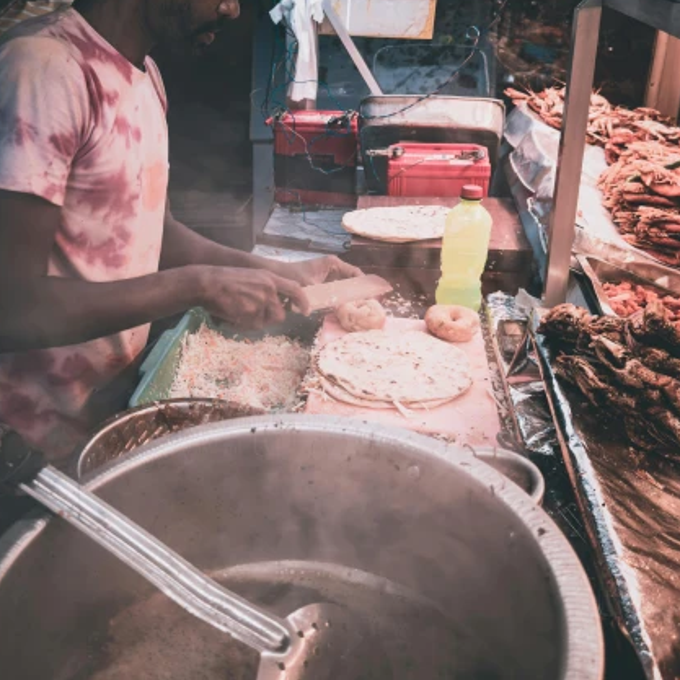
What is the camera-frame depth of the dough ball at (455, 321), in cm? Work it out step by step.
Edge pixels: (424, 323), (479, 323)
Physical size parallel to the image plane ≈ 21.2 cm
Size in pixels = 479 - 424 = 55 px
Focal length ≈ 680 px
Distance = focal length · physical size / size in pixels = 680 · 21.2 / 55 = 262.1 cm
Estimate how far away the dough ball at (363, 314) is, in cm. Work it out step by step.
Edge pixels: (336, 318), (386, 312)
Physical size parallel to the image plane ≈ 19.8 cm
Size in pixels = √((386 - 336)² + (318 - 312)²) = 50 px
Distance = focal length · physical size / size in pixels = 680 · 19.8 / 50 = 269.3 cm
